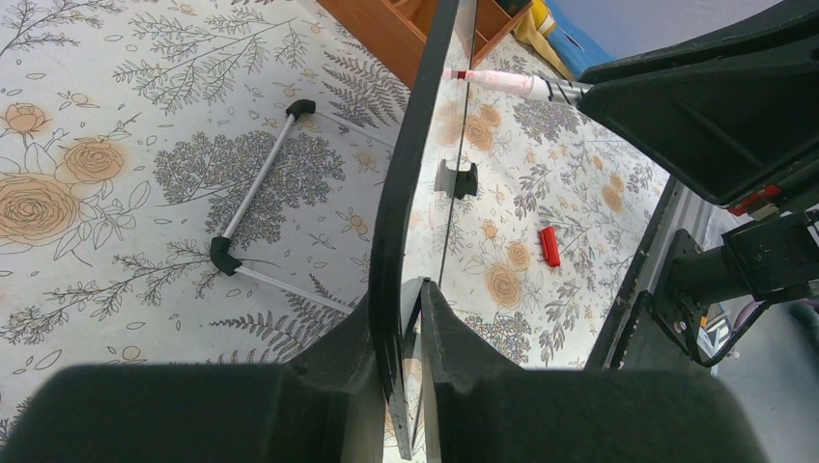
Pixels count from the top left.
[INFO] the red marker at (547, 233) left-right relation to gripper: Right
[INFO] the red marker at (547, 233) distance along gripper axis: 0.189 m
